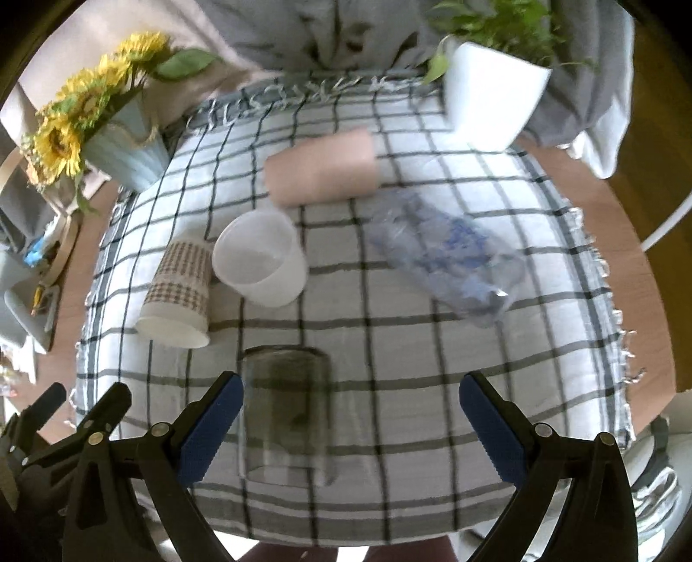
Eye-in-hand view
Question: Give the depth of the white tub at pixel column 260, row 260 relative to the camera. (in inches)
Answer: 7.5

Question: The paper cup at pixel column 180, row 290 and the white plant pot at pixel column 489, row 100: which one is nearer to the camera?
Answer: paper cup

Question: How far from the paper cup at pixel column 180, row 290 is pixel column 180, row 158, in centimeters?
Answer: 32.3

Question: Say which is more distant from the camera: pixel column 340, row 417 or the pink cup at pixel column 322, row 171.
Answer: pink cup at pixel column 322, row 171

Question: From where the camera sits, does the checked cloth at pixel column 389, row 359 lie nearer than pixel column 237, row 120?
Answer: yes

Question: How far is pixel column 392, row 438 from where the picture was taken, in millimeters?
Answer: 185

